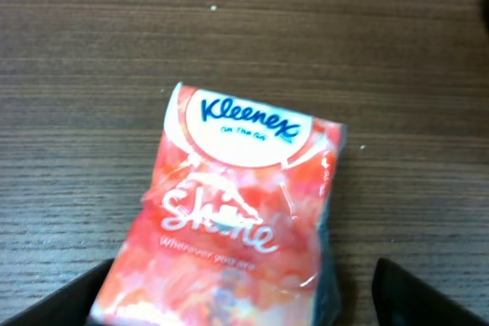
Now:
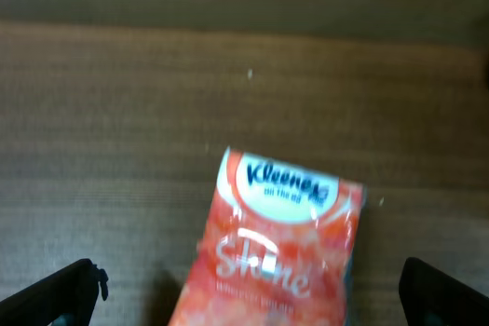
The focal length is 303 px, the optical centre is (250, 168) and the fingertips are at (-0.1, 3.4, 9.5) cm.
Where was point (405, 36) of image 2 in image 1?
out of view
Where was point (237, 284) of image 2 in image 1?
[187, 238]
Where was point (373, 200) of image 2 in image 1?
[352, 146]
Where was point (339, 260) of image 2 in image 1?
[312, 208]
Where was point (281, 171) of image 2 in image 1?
[243, 106]
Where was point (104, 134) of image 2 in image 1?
[40, 76]
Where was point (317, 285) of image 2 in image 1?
[284, 237]
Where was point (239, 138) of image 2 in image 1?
[200, 79]
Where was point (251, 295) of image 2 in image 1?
[203, 251]
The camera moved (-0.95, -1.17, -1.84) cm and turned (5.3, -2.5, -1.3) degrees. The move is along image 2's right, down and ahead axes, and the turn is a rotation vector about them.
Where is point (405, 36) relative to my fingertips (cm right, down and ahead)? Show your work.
Match in image 1: out of view, so can't triangulate
Depth ≈ 18.7 cm
Right of the camera = (x - centre x) · depth / focal length = (405 - 250) · 18.7 / 303 = 9.6 cm
Down from the camera = (y - centre y) · depth / focal length = (36 - 168) · 18.7 / 303 = -8.1 cm
Offset = (right, down, depth) - fingertips = (9.6, -8.1, 18.7) - (-0.1, 3.4, 9.5) = (9.7, -11.5, 9.2) cm
Between the fingers? no
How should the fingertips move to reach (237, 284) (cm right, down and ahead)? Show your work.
Match in image 1: (187, 238)
Lens distortion: small
Without the rotation = (187, 238) rotated by (-5.3, 2.5, 1.3) degrees = (197, 266)
Parallax in x = 197 - 237 = -40 px
Pixels from centre = 197 - 250 = -53 px
Depth = (focal length · move right - pixels from centre · move ahead) / parallax = (303 · (-0.95) - (-53) · (-1.84)) / (-40) = (-287.85 - 97.52) / (-40) = -385.37 / (-40) = 9.6 cm
Right of the camera = (x - centre x) · depth / focal length = (237 - 250) · 9.6 / 303 = -0.4 cm
Down from the camera = (y - centre y) · depth / focal length = (284 - 168) · 9.6 / 303 = 3.7 cm
Offset = (right, down, depth) - fingertips = (-0.4, 3.7, 9.6) - (-0.1, 3.4, 9.5) = (-0.3, 0.3, 0.1) cm
Between the fingers? yes
